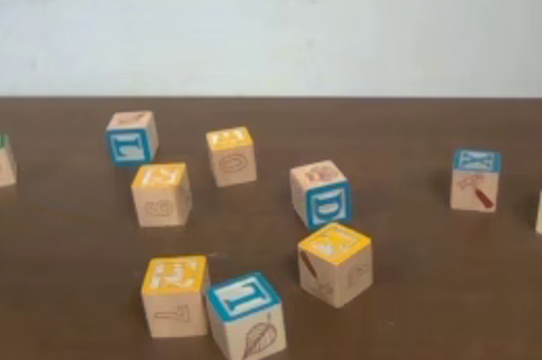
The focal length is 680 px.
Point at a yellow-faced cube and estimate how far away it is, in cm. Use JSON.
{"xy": [334, 252], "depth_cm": 36.8}
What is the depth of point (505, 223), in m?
0.444
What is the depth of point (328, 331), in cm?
35.8
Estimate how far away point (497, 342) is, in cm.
34.8
